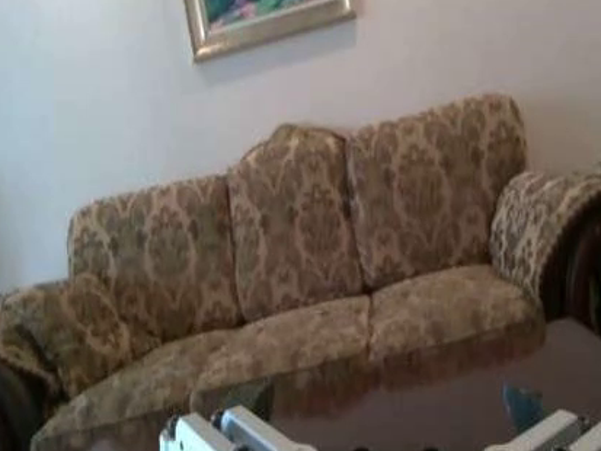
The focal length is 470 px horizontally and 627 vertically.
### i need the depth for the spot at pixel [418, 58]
219.6 cm

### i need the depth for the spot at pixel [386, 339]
139.2 cm

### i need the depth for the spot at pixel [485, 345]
99.4 cm

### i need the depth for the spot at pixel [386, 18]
220.6 cm

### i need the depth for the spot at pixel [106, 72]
242.9 cm

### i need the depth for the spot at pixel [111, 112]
244.2 cm

